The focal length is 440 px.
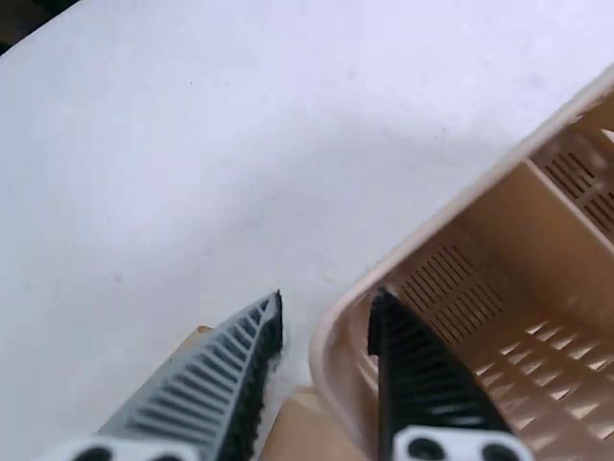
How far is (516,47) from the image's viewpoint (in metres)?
0.229

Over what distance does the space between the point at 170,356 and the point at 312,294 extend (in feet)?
0.311

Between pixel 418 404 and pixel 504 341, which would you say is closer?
pixel 418 404

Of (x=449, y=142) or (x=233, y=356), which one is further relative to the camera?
(x=449, y=142)

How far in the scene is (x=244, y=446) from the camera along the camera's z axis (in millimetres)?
89

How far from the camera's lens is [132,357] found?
0.263m

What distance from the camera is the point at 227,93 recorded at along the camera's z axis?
251 millimetres

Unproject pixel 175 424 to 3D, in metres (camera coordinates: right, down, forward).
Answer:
(-0.024, 0.038, 0.084)

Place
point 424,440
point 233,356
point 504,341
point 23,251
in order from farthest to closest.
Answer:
point 23,251
point 504,341
point 233,356
point 424,440

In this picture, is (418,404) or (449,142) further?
(449,142)

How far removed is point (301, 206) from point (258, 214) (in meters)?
0.025

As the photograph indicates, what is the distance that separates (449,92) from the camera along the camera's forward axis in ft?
0.770

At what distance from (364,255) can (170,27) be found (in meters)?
0.173

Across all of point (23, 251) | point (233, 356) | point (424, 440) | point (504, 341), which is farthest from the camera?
point (23, 251)

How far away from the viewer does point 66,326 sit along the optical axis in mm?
269

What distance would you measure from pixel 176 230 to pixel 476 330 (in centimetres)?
17.4

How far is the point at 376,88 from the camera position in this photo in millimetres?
240

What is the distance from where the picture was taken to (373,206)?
243 mm

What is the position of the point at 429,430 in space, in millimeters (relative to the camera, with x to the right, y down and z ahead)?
(24, 37, 79)

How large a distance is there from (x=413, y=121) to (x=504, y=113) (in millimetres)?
47

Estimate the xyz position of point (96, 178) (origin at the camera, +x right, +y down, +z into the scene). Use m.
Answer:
(-0.121, -0.029, 0.264)

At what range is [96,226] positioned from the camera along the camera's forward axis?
0.265 m

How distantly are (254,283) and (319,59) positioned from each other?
5.18 inches
